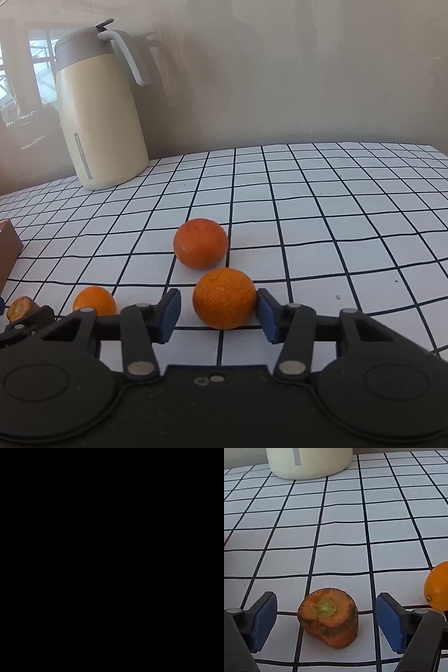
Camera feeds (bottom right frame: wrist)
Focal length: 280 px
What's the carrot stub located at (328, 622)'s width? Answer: ~3.6 cm
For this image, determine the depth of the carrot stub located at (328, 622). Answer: ~14.7 cm
